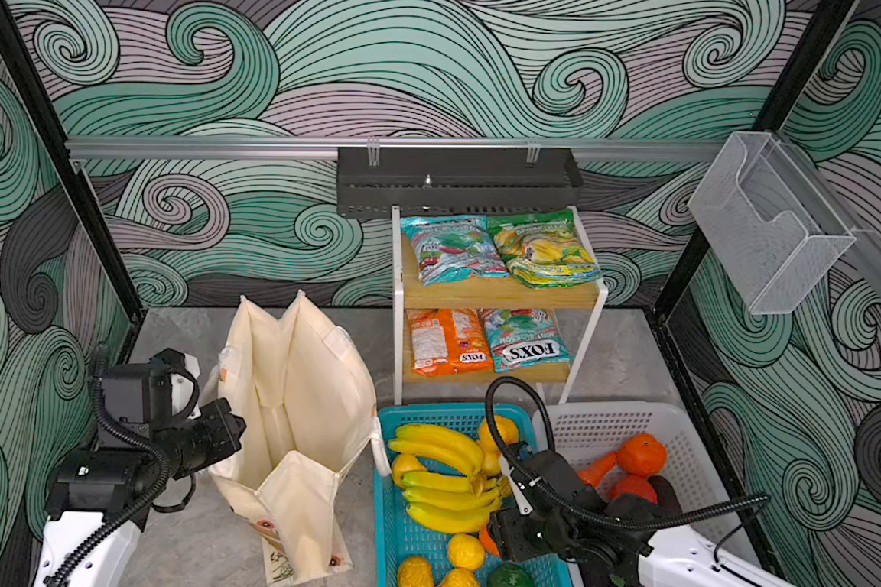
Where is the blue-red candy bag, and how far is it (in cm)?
(444, 249), 79.2 cm
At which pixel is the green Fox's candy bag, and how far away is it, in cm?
(518, 335), 93.0 cm
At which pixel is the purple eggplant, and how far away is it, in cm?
(590, 565), 58.3 cm
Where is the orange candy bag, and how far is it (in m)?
(443, 341), 0.934 m
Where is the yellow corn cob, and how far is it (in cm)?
(416, 584), 80.8 cm
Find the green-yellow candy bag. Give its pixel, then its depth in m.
(541, 251), 0.793 m
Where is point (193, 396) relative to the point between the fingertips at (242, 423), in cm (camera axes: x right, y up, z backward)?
-2.3, 4.7, 13.2
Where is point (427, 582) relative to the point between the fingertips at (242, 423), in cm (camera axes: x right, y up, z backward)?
25.6, -23.9, -6.5
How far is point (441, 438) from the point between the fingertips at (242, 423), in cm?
35.7
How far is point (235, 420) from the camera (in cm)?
72.8
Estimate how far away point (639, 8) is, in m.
0.826
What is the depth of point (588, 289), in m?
0.777
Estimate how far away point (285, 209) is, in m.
1.089
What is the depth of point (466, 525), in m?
0.900
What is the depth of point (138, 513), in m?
0.463
